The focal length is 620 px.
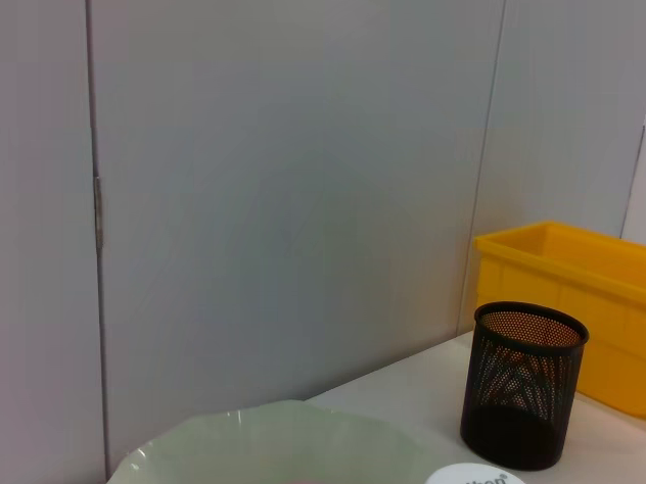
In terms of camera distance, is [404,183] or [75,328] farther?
[404,183]

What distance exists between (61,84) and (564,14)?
54.7cm

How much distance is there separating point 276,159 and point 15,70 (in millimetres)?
187

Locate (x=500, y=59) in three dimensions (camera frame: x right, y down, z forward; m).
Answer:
(0.175, -0.181, 0.622)

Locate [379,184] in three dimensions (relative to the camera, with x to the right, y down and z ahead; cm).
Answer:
(5.0, -5.1, 55.2)

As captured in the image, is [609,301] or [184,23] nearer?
[184,23]

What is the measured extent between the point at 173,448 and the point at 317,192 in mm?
222

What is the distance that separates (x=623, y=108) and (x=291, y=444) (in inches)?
26.69

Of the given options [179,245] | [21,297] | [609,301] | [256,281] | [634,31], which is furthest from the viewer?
[634,31]

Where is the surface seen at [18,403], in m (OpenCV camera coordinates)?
(-0.185, 0.099, 0.381)

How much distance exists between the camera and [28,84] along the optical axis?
1.104ft

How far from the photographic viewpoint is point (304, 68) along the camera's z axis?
46.0 centimetres

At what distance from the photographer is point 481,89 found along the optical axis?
615 mm

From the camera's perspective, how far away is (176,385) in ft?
1.506

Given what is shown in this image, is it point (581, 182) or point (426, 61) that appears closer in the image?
point (426, 61)

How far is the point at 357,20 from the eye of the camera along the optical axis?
0.481 m

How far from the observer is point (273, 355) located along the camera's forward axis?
52.1 centimetres

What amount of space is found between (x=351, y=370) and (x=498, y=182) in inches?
10.37

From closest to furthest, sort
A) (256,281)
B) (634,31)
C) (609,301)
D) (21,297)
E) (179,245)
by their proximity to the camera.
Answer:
(21,297)
(179,245)
(256,281)
(609,301)
(634,31)

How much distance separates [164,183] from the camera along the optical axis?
0.407 metres

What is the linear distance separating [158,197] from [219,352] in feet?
0.454

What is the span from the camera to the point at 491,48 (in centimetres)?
60.6

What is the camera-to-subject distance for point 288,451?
421mm
